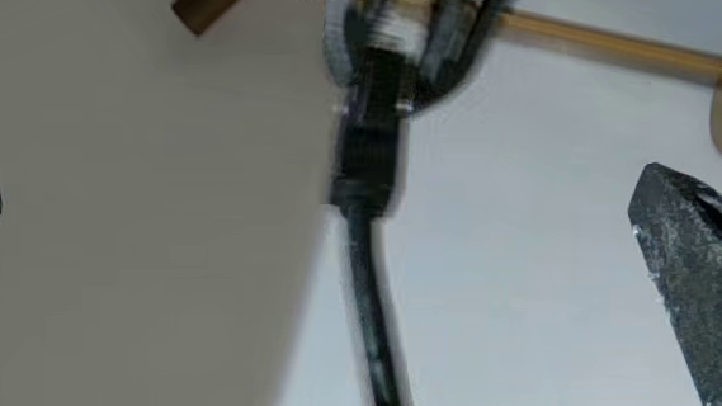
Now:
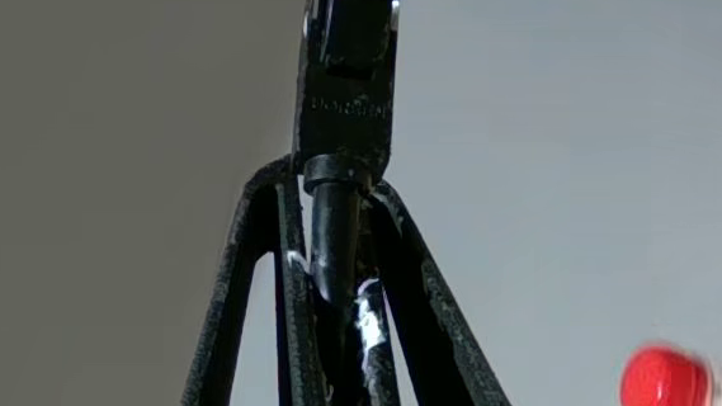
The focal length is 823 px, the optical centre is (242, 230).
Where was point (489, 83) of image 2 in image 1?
[453, 371]
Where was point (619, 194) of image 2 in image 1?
out of view
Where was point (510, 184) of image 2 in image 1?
out of view
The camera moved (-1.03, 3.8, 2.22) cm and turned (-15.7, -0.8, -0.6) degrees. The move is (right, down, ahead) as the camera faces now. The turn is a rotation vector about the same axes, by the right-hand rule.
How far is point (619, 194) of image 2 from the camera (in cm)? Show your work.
Match in image 1: out of view, so can't triangulate
Depth ~ 50.5 cm
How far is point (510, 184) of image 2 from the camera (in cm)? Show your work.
Match in image 1: out of view, so can't triangulate
Depth ~ 50.3 cm
